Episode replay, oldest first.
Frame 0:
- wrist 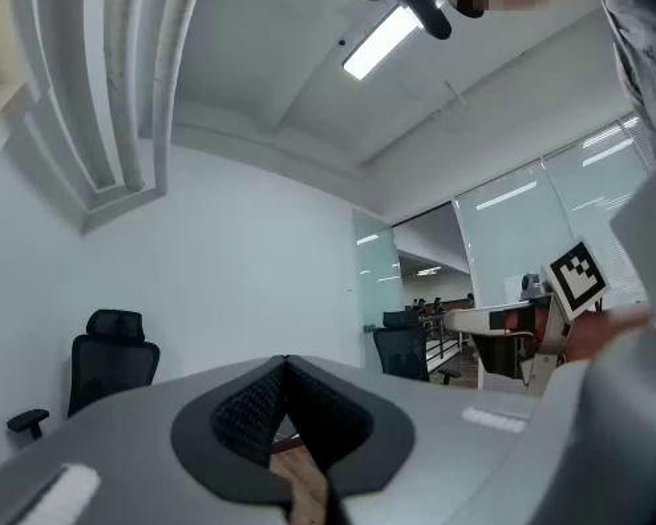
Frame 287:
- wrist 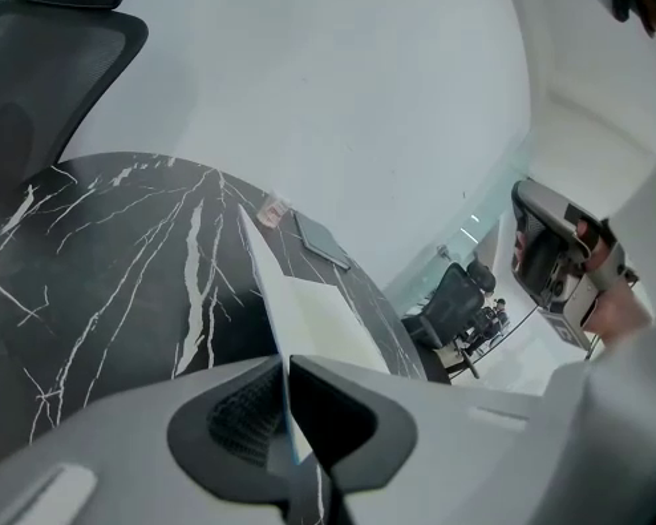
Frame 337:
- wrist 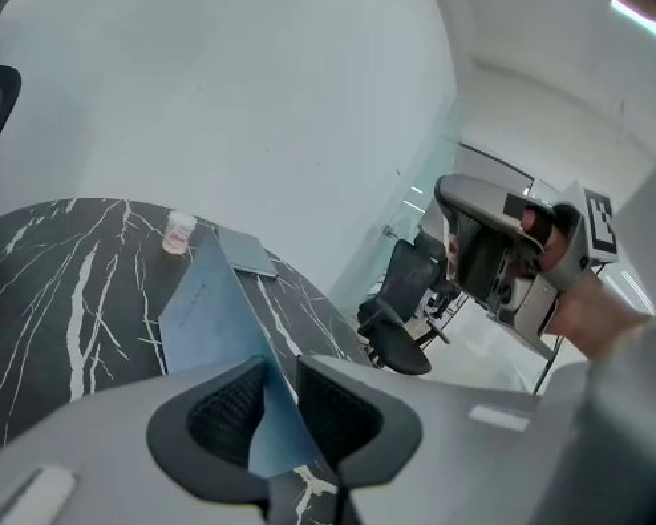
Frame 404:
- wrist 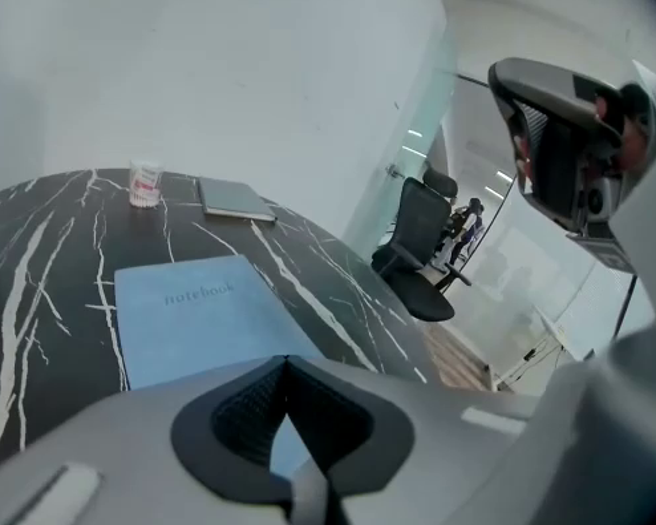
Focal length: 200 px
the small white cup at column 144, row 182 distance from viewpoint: 0.22 metres
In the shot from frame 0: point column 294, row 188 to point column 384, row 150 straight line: 2.13 metres
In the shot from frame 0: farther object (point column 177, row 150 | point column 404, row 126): Point column 404, row 126
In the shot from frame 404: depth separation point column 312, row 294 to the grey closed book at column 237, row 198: 0.14 metres
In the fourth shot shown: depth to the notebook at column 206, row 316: 0.16 metres
